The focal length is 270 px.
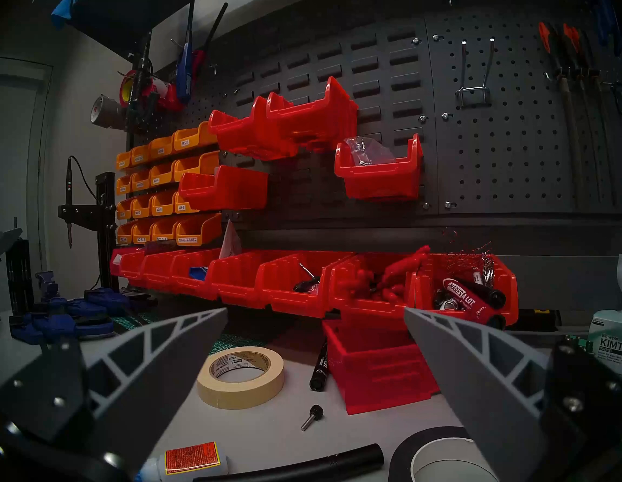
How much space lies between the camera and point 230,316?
0.612 m

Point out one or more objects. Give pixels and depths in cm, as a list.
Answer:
- seemingly black tape roll (401,462): 17.8 cm

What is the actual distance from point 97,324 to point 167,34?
109.7 cm

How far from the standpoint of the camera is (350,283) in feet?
1.070

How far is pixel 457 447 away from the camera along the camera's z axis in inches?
7.49

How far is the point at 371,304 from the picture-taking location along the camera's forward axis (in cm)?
31.2

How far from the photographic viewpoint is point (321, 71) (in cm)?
50.9

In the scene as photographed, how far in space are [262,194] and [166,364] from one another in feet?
1.696

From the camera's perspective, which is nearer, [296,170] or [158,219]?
[296,170]

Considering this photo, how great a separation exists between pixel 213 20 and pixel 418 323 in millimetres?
1114

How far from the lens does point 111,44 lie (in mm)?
730

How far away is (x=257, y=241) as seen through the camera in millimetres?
613

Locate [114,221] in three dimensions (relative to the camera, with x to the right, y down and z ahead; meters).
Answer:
(-0.539, -0.053, 0.672)

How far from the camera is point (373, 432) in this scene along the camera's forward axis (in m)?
0.245

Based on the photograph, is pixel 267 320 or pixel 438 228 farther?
pixel 267 320

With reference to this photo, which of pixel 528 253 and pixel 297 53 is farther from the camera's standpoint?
pixel 297 53

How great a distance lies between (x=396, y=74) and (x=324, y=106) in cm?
21.0

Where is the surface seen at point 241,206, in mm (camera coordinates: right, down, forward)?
(-136, -68, 514)
